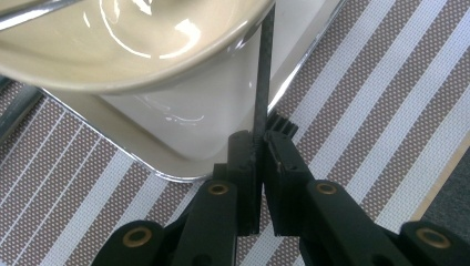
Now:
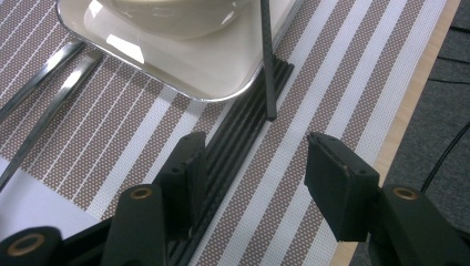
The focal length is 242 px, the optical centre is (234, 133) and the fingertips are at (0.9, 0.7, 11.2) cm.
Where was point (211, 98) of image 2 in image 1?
[174, 175]
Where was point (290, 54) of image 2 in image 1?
[294, 111]
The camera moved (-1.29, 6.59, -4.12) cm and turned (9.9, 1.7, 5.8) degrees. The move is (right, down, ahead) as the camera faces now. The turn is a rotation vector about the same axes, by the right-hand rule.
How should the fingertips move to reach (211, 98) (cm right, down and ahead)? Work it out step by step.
In image 1: (174, 175)
Lens distortion: small
Without the rotation = (174, 175) rotated by (-9.9, -1.7, -5.8) degrees = (170, 227)
Disparity in y = 227 − 98 = 129 px
Pixels from centre = 227 − 133 = 94 px
Depth = (focal length × move down − pixels from centre × move ahead) ÷ disparity = (242 × 6.59 − 94 × (-4.12)) ÷ 129 = (1594.78 − (-387.28)) ÷ 129 = 1982.06 ÷ 129 = 15.4 cm
Right of the camera = (x − centre x) × depth ÷ focal length = (211 − 234) × 15.4 ÷ 242 = -1.5 cm
Down from the camera = (y − centre y) × depth ÷ focal length = (98 − 133) × 15.4 ÷ 242 = -2.2 cm
From the fingertips = (right, down, depth) − fingertips = (-1.5, -2.2, 15.4) − (0.9, 0.7, 11.2) = (-2.4, -2.9, 4.2) cm
Between the fingers? no
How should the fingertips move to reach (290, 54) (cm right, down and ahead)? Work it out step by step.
In image 1: (294, 111)
Lens distortion: small
Without the rotation = (294, 111) rotated by (-9.9, -1.7, -5.8) degrees = (286, 147)
Disparity in y = 147 − 54 = 93 px
Pixels from centre = 147 − 133 = 14 px
Depth = (focal length × move down − pixels from centre × move ahead) ÷ disparity = (242 × 6.59 − 14 × (-4.12)) ÷ 93 = (1594.78 − (-57.68)) ÷ 93 = 1652.46 ÷ 93 = 17.8 cm
Right of the camera = (x − centre x) × depth ÷ focal length = (290 − 234) × 17.8 ÷ 242 = 4.1 cm
Down from the camera = (y − centre y) × depth ÷ focal length = (54 − 133) × 17.8 ÷ 242 = -5.8 cm
From the fingertips = (right, down, depth) − fingertips = (4.1, -5.8, 17.8) − (0.9, 0.7, 11.2) = (3.2, -6.5, 6.6) cm
Between the fingers? no
